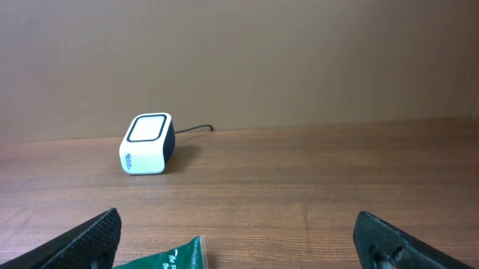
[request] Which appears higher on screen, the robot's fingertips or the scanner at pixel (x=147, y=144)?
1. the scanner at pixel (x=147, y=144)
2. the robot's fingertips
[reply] 1. the scanner at pixel (x=147, y=144)
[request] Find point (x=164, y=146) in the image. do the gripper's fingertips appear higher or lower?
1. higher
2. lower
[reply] 2. lower
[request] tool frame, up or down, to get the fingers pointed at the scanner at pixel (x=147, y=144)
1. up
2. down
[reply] 2. down
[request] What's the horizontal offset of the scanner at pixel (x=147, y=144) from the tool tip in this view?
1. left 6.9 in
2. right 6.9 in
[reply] 1. left 6.9 in
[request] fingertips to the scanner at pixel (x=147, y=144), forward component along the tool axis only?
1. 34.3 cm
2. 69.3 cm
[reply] 1. 34.3 cm
